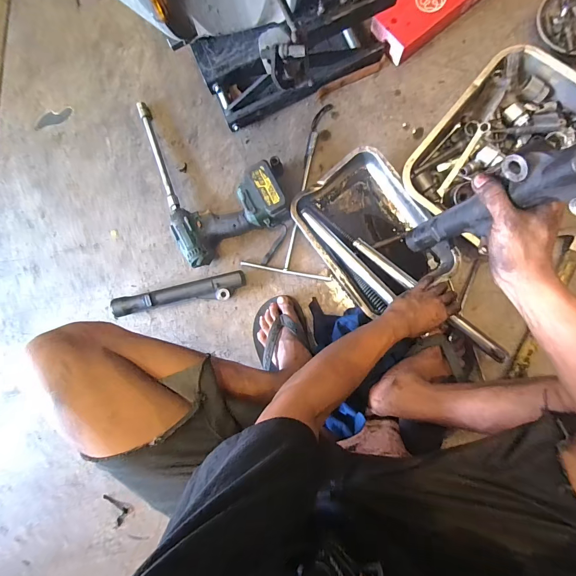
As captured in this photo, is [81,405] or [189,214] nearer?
[81,405]

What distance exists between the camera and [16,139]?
0.787m

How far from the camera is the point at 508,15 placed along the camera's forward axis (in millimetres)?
707

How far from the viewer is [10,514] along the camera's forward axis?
782 millimetres

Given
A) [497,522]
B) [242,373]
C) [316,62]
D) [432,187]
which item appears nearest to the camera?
[497,522]

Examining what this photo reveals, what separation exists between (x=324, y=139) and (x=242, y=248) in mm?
304

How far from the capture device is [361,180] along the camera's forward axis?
697mm

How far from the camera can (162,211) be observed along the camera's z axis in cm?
75.4

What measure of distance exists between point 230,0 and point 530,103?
1.984ft

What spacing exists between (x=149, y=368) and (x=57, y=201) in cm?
57.5

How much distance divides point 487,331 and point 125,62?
1021 mm

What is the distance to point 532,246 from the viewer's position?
12.61 inches

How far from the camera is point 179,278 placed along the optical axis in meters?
0.741

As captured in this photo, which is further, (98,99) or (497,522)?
(98,99)

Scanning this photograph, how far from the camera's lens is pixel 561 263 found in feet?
2.085

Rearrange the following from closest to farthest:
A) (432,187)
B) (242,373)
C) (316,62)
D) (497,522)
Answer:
(497,522) → (242,373) → (432,187) → (316,62)

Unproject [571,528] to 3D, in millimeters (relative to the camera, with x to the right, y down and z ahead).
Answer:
(271, 230, 311)

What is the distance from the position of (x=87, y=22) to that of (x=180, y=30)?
47.1cm

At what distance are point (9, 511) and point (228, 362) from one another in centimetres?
74.0

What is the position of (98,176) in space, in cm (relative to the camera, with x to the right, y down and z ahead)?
(-44.6, -26.3, 76.5)

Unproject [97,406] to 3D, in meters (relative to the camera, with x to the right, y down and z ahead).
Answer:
(-0.224, 0.140, 0.383)

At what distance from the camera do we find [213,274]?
2.399 ft

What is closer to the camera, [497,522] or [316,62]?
[497,522]
